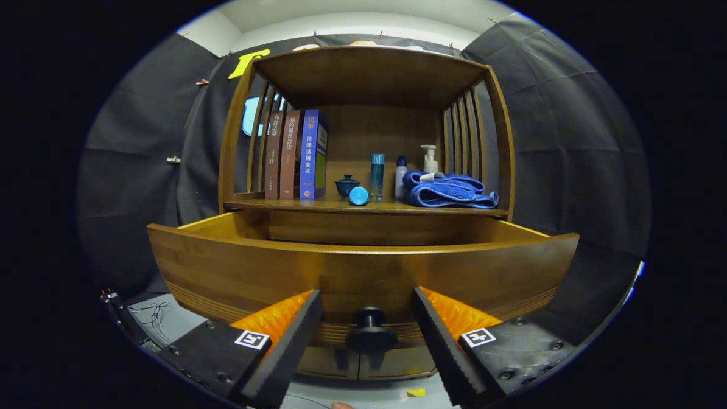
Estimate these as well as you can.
| line length the surface at (377,147) to the blue folded towel at (450,190) | 36.7cm. |
| camera proximity the blue round lid at (359,195) vs the tall blue bottle at (377,174) | The blue round lid. |
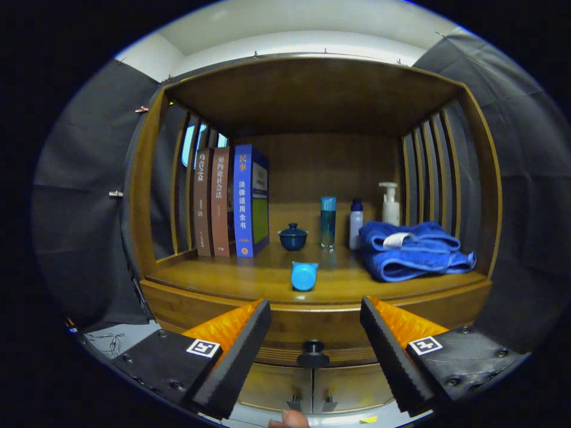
| line length the blue bottle at (305,275) to the countertop at (215,279) | 13.8cm. |
| camera proximity the blue bottle at (305,275) vs the surface at (370,255) | The blue bottle at (305,275). |
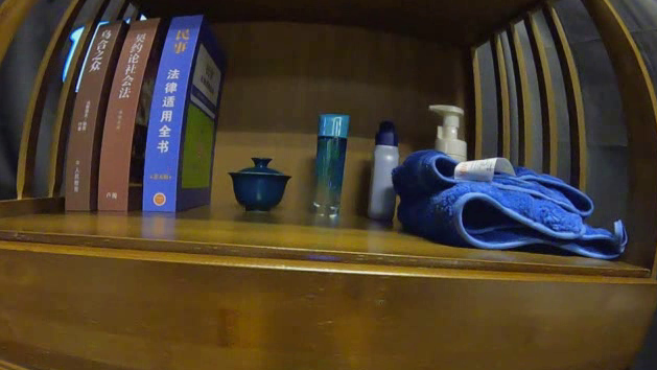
| line length the surface at (286,268) to the small lidded cup at (259,184) | 26.0cm. |
| camera proximity the small lidded cup at (259,184) vs the surface at (273,349) | The surface at (273,349). |
